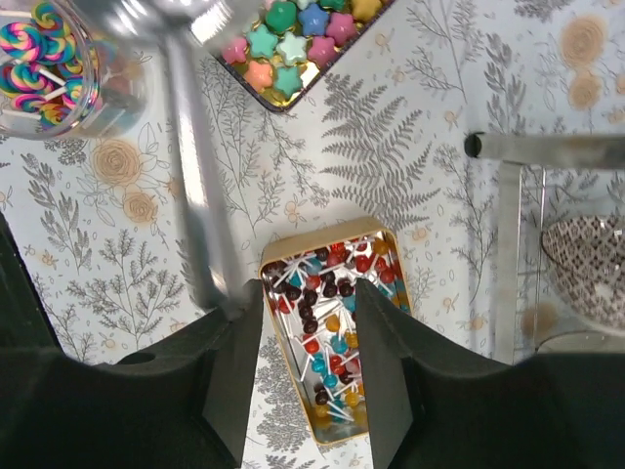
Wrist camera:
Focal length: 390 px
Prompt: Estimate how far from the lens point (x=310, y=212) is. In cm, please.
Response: Around 34.8 cm.

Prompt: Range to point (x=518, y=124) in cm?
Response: Around 34.1 cm.

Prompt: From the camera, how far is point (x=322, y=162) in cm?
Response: Around 33.7 cm.

